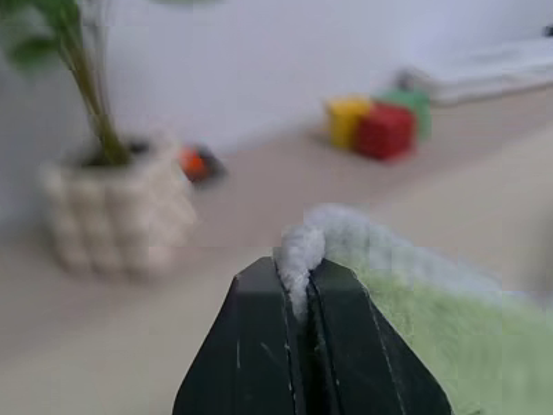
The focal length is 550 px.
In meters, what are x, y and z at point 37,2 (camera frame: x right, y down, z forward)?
(-0.134, -0.116, 0.299)

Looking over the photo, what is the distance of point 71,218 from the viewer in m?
0.394

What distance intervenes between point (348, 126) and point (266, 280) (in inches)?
18.51

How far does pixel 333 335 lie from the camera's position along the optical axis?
7.0cm

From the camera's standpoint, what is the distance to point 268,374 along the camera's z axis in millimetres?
64

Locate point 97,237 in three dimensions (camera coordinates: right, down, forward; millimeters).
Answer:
(-133, 22, 394)

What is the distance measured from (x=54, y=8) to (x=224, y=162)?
0.917 feet

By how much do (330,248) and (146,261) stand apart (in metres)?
0.310

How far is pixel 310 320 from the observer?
0.253ft

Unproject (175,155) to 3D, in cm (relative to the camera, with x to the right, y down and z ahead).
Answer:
(-8.0, -4.1, 42.8)

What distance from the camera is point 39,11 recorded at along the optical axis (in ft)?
0.992

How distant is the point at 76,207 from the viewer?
38.7 cm

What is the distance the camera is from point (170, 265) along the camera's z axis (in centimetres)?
40.6

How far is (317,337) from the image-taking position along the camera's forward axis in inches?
2.84

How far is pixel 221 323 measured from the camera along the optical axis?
73mm
